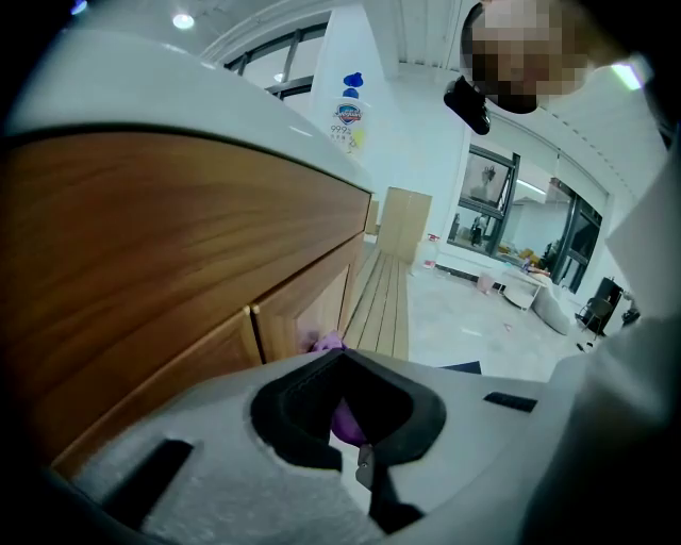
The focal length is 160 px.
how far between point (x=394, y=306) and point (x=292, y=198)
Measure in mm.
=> Roughly 1145 mm in a straight line.
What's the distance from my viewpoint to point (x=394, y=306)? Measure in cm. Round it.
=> I'd say 110 cm.
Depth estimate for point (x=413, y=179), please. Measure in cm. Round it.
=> The depth is 188 cm.
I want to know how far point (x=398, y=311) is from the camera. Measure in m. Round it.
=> About 1.05 m from the camera.
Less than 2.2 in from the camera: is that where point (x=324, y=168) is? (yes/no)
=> No.
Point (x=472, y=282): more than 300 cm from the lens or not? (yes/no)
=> No.
